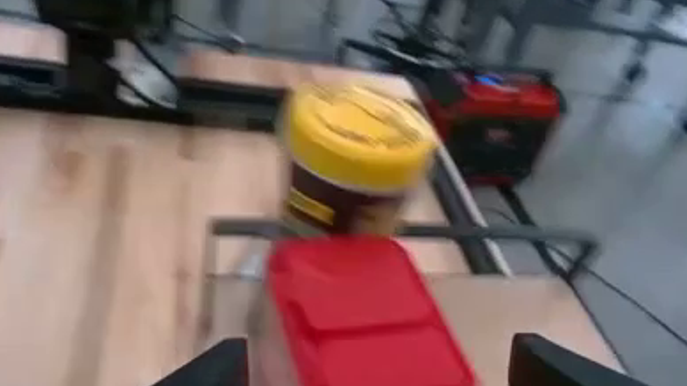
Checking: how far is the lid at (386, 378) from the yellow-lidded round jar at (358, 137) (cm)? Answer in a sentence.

As the crow flies, the lid at (386, 378) to the yellow-lidded round jar at (358, 137) is 7.4 centimeters.

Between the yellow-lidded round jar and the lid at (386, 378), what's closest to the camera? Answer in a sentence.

The nearer to the camera, of the yellow-lidded round jar and the lid at (386, 378), is the lid.

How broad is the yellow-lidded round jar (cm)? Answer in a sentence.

The yellow-lidded round jar has a width of 4.3 centimeters.

